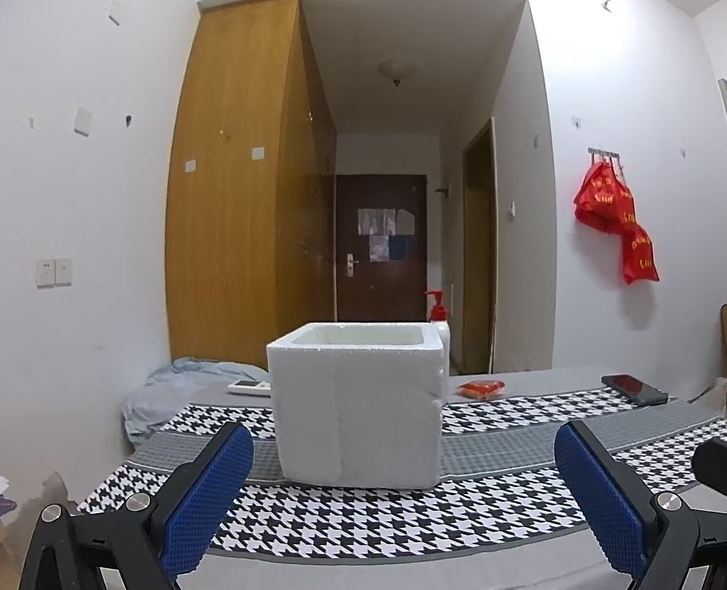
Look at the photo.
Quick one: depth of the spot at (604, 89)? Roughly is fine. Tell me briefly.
About 139 centimeters from the camera.
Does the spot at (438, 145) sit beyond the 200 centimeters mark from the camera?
yes
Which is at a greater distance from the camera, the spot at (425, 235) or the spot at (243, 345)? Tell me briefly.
It's the spot at (425, 235).
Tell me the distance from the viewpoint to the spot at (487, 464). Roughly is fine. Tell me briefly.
It's about 39 centimeters away.
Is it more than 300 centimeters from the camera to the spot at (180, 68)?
no
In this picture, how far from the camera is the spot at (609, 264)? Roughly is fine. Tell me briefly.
146 centimeters.
